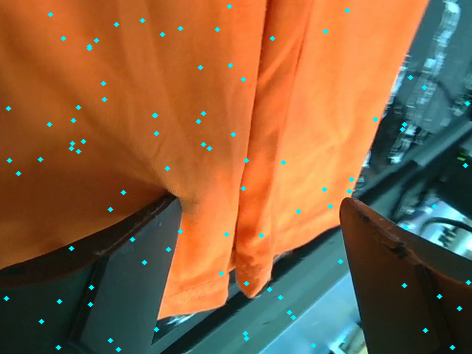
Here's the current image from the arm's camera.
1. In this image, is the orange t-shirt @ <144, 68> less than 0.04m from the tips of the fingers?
No.
